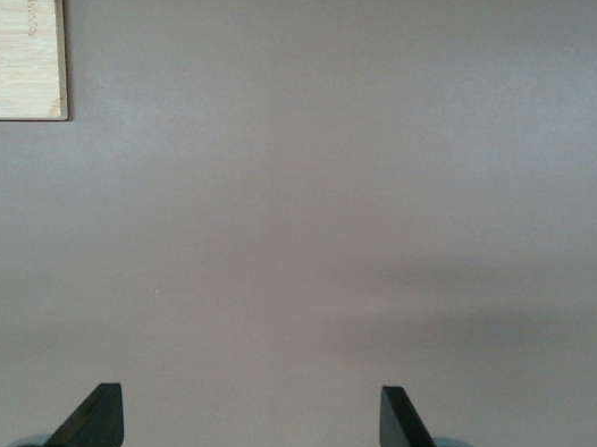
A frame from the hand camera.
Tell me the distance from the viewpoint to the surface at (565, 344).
The surface at (565, 344) sits about 0.552 meters away.
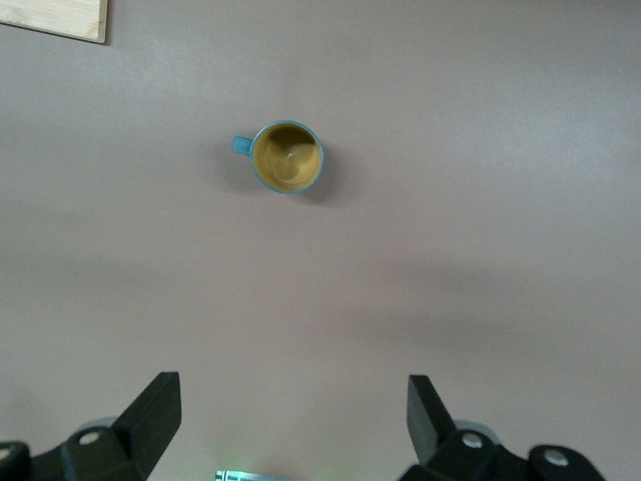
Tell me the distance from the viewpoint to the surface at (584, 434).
The surface at (584, 434) sits about 0.638 meters away.
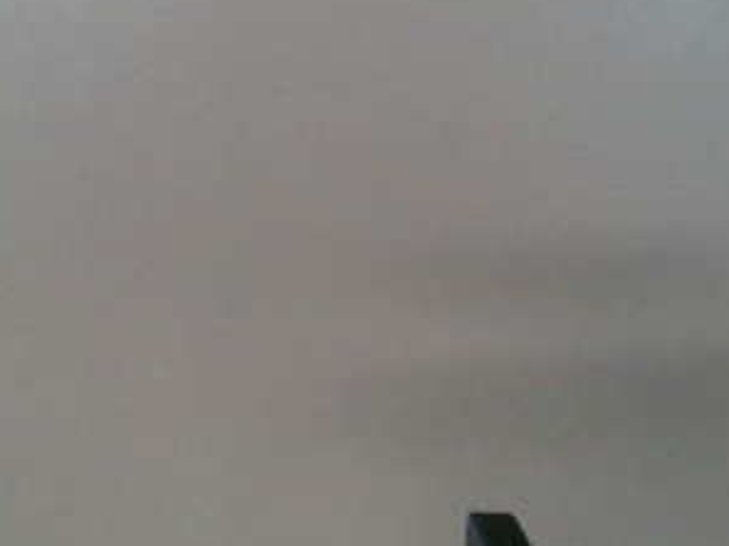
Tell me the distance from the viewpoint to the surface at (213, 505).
The surface at (213, 505) sits about 0.560 meters away.
